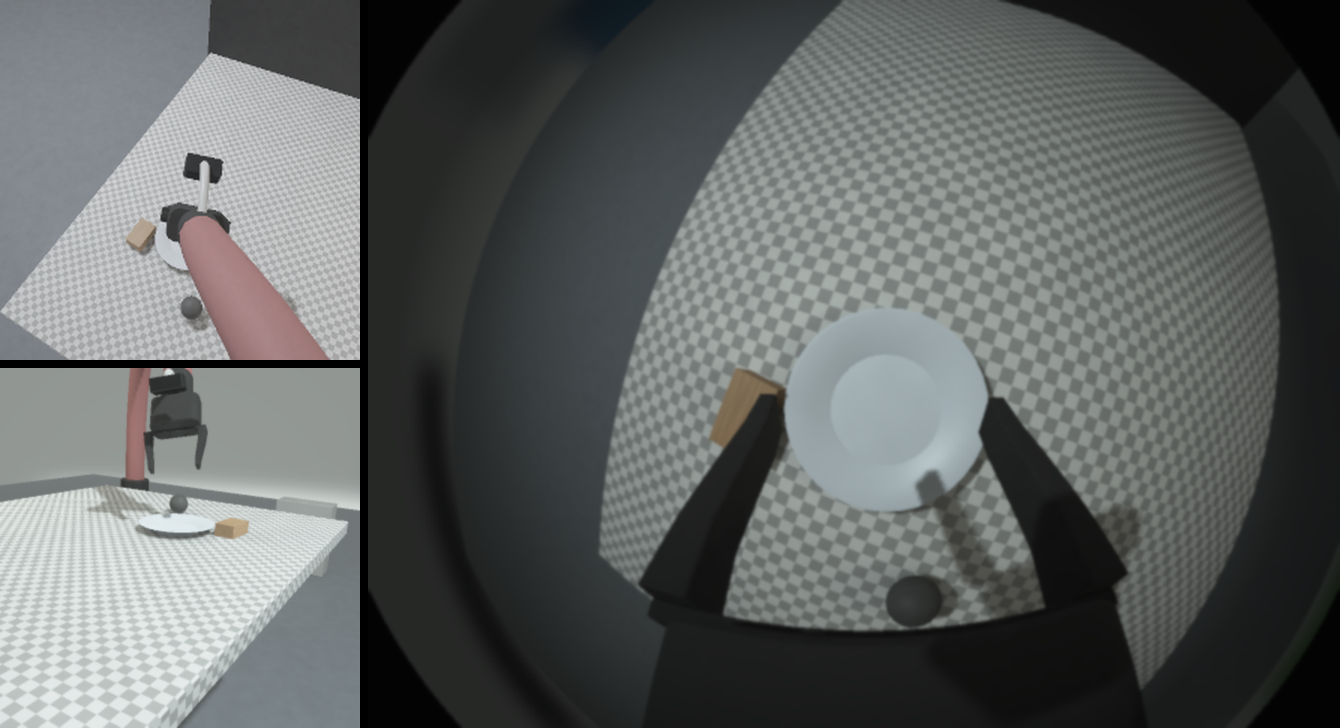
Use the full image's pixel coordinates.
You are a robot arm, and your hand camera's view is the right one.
the ball @ (914, 602) vs the surface at (860, 533), which is further away
surface at (860, 533)
distance from camera to the block @ (742, 402) in millimeters?
235
Kindly provide the distance between the plate @ (886, 408) and the ball @ (914, 602). In millimeters, please.
142
The block @ (742, 402) to the surface at (805, 233), how far in millimeters?
149
Distance of the surface at (860, 533) relative to the surface at (905, 446) in millimeters?
80
Are the camera and the plate @ (886, 408) separated by more than 300 mm?
No.
What depth does the camera see the surface at (805, 233) at in millimeters?
264
